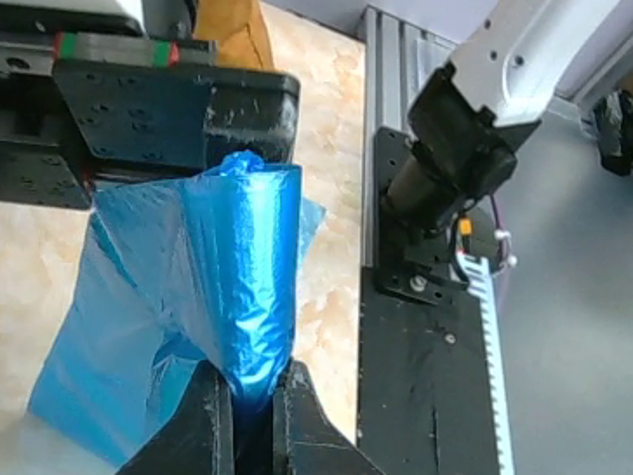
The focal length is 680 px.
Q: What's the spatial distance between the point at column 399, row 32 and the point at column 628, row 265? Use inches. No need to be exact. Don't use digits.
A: fourteen inches
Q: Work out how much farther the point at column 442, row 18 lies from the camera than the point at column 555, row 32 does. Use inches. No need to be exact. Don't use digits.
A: fifteen inches
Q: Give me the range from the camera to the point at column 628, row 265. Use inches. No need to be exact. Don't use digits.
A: twenty-nine inches
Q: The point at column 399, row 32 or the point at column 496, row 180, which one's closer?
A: the point at column 496, row 180
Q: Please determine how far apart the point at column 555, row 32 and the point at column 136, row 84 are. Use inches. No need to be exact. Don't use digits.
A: fourteen inches
